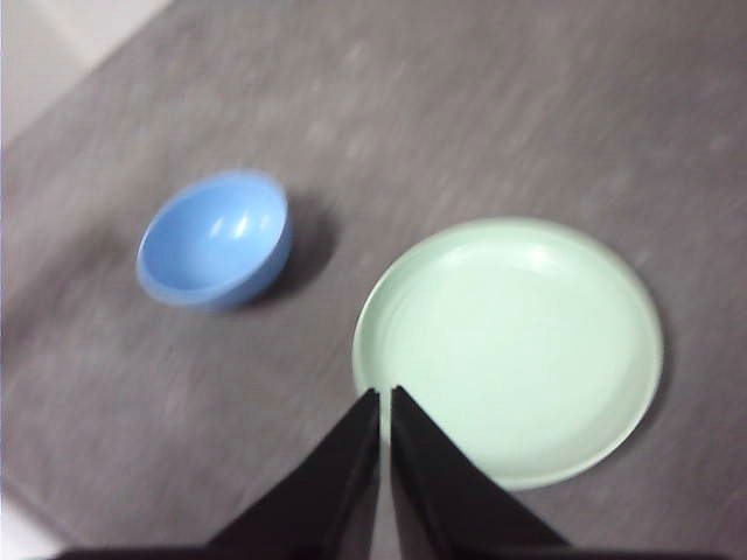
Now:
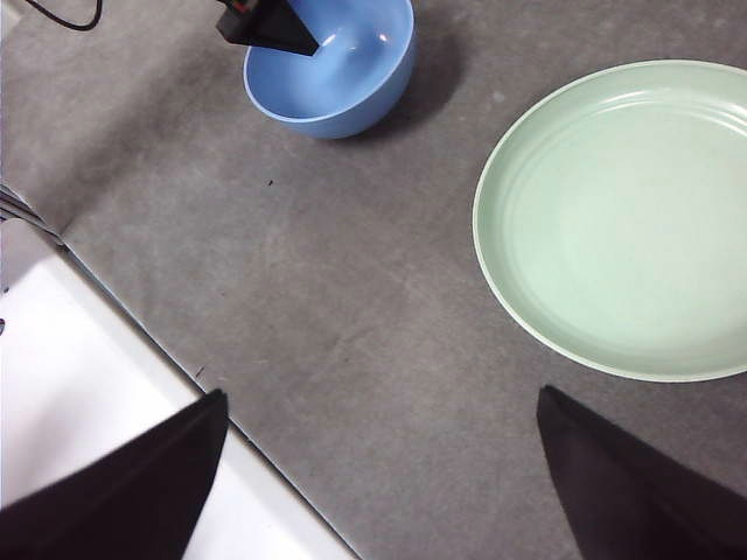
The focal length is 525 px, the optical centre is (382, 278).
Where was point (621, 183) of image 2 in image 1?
[467, 319]
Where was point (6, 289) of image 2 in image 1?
out of view
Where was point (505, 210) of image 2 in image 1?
[380, 352]
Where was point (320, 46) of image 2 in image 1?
[208, 231]
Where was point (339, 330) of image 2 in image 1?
[243, 485]
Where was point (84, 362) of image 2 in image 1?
out of view
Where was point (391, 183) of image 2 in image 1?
[282, 340]
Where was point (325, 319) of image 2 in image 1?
[228, 476]
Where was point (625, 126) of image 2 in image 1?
[462, 275]
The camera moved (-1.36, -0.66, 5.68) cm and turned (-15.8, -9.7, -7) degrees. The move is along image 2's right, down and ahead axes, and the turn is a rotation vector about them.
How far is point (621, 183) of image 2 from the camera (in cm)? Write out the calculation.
In image 1: (467, 319)
Lens distortion: small
With the camera's turn undone = (467, 319) rotated by (15.8, 9.7, 7) degrees = (567, 188)
Shift in x = 567 - 621 = -54 px
Pixels from centre = 567 - 382 = 185 px
Depth = (focal length × move right - pixels from centre × move ahead) / shift = (525 × (-1.36) - 185 × 5.68) / (-54) = (-714 - 1050.8) / (-54) = -1764.8 / (-54) = 32.7 cm
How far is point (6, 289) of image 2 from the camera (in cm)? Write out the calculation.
In image 1: out of view, so can't triangulate
Estimated depth ≈ 48.3 cm
